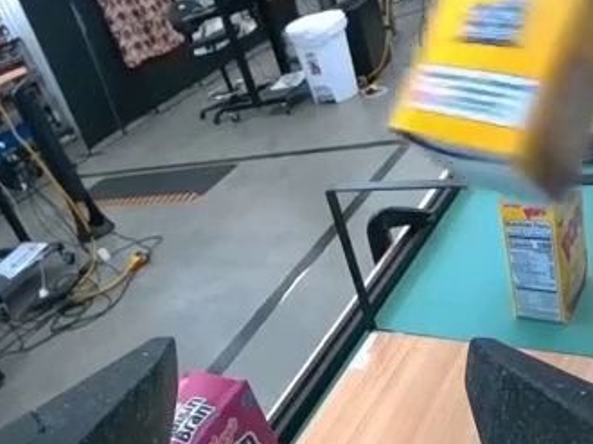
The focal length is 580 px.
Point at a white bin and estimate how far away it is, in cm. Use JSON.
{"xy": [322, 54], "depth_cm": 419.6}
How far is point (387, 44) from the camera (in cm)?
457.6
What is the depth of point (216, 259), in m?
2.821
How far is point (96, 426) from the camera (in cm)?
7.1
